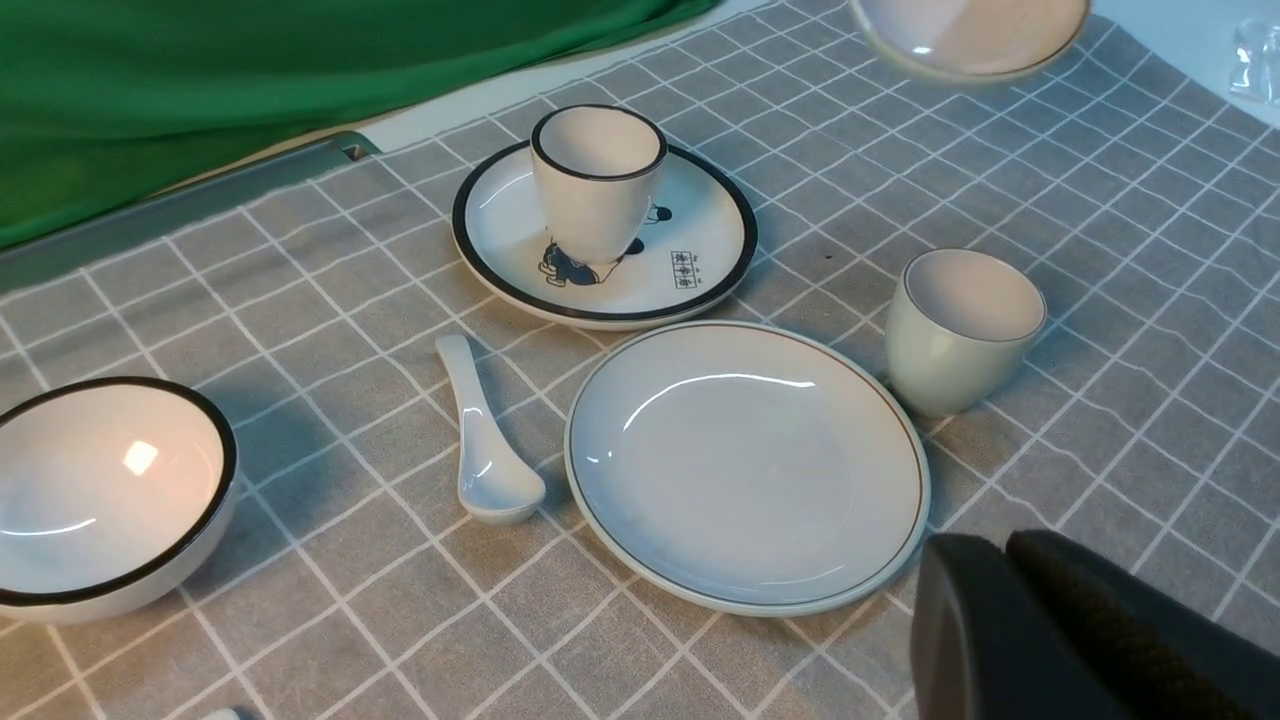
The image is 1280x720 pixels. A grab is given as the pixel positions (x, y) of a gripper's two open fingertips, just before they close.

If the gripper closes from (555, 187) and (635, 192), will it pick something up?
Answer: No

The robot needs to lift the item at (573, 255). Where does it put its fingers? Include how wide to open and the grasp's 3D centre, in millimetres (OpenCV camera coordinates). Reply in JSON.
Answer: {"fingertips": [[519, 184], [671, 198]], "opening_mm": 90, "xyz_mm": [-28, -106, 533]}

